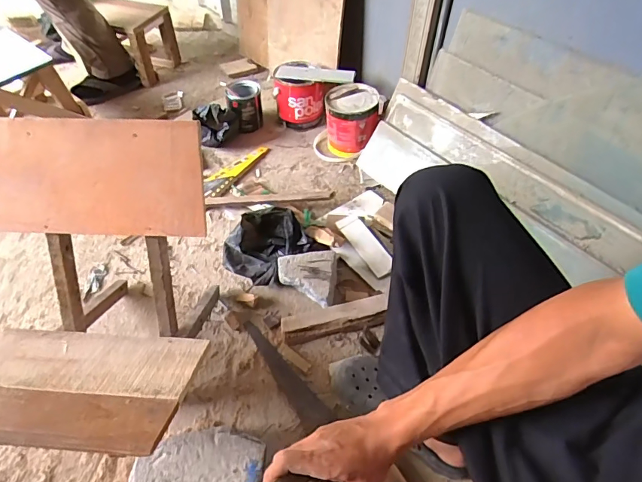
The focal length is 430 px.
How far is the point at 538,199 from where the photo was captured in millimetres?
954

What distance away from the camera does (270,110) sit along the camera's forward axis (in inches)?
55.54

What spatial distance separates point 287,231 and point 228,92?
1.618 feet

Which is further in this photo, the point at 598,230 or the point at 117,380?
the point at 598,230

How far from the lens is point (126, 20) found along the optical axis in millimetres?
1385

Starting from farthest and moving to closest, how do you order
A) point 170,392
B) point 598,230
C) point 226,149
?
point 226,149
point 598,230
point 170,392

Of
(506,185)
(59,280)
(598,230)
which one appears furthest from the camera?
(506,185)

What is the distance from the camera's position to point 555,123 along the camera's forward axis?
3.053 feet

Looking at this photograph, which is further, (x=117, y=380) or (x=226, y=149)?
(x=226, y=149)

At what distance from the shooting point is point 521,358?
0.39 metres

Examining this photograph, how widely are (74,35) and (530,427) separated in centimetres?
158.4

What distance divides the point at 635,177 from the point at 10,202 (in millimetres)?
1090

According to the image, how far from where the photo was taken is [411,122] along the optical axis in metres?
1.13

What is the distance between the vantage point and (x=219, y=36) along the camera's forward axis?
5.909ft

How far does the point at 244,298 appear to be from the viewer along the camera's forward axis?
93.1cm

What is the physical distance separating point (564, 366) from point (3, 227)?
2.514 feet

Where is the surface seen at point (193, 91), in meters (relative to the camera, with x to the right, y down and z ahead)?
(-0.465, -0.543, 1.545)

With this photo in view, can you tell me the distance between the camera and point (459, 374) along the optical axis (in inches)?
16.72

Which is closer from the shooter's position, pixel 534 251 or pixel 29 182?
pixel 534 251

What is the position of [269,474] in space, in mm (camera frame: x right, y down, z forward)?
(-51, 232, 424)

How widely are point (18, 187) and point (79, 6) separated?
0.95 meters

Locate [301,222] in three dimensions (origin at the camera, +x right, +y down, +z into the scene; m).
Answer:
(-0.048, -0.045, 1.047)

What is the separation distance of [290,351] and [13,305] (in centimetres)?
61.9
